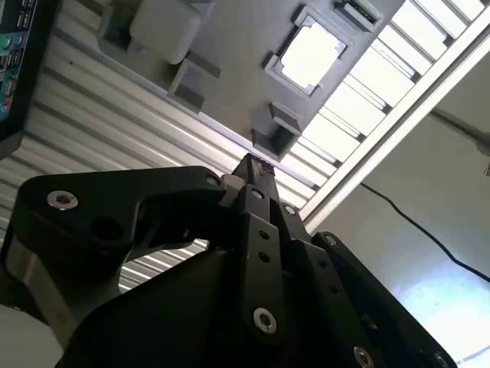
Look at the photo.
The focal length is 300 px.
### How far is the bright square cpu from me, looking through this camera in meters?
0.275

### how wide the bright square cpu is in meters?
0.043

